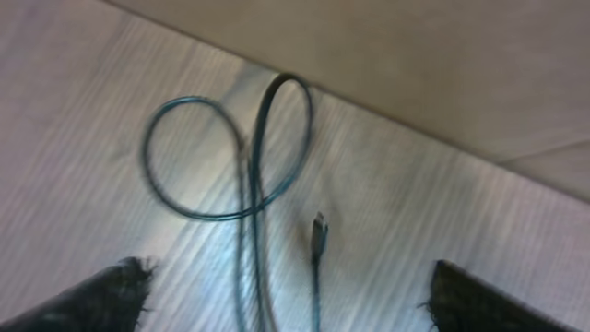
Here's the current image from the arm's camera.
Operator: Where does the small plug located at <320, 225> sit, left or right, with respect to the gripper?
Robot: right
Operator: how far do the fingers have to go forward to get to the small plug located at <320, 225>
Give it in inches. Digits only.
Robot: 4.5
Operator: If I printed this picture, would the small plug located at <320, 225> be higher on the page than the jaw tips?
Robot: yes
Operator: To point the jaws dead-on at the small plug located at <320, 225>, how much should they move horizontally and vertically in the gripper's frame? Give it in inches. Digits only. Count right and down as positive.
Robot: (0.8, 2.5)
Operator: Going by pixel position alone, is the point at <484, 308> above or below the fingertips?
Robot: below
